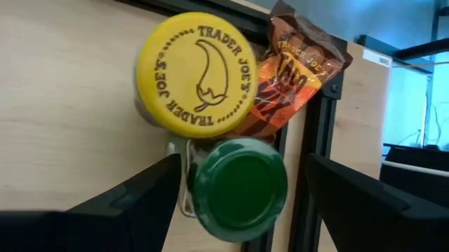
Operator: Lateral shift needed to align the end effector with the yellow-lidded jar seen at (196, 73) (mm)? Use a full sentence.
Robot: Taken left-right from the claw, the yellow-lidded jar seen at (196, 73) is located 21 mm left.
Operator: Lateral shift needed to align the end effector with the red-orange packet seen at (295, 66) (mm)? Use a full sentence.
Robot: Taken left-right from the claw, the red-orange packet seen at (295, 66) is located 48 mm right.
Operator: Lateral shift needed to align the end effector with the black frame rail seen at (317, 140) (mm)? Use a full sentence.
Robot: Taken left-right from the claw, the black frame rail seen at (317, 140) is located 82 mm right.
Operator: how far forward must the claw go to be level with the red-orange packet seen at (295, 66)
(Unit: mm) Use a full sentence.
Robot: Looking down the gripper's axis, the fingertips are behind the red-orange packet seen at (295, 66) by 96 mm.
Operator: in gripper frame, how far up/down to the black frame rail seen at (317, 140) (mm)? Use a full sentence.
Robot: The gripper's vertical error to the black frame rail seen at (317, 140), expressed in its own frame, is 37 mm down.
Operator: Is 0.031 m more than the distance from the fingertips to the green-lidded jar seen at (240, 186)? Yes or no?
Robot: Yes
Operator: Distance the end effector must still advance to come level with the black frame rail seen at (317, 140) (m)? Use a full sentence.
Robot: The forward offset of the black frame rail seen at (317, 140) from the gripper's fingertips along the gripper's pointing direction is 0.107 m.
